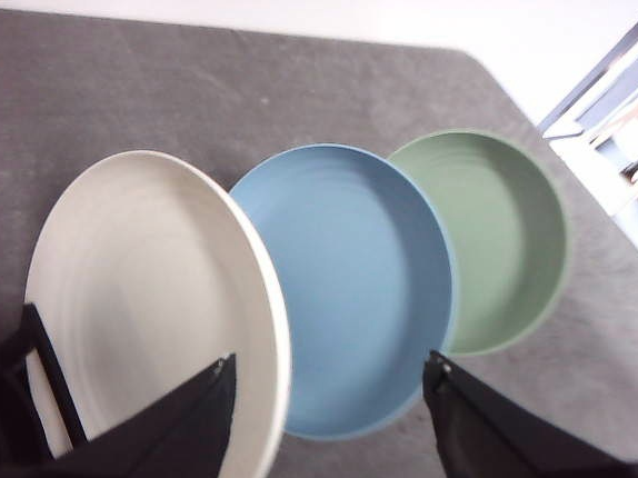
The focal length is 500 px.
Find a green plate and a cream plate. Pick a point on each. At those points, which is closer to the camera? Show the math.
Green plate: pixel (490, 238), depth ~ 45.3 cm
Cream plate: pixel (147, 322), depth ~ 29.7 cm
Depths: 29.7 < 45.3
Closer to the camera: cream plate
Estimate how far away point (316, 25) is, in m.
0.761
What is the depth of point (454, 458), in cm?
11.3
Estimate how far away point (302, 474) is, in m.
0.382
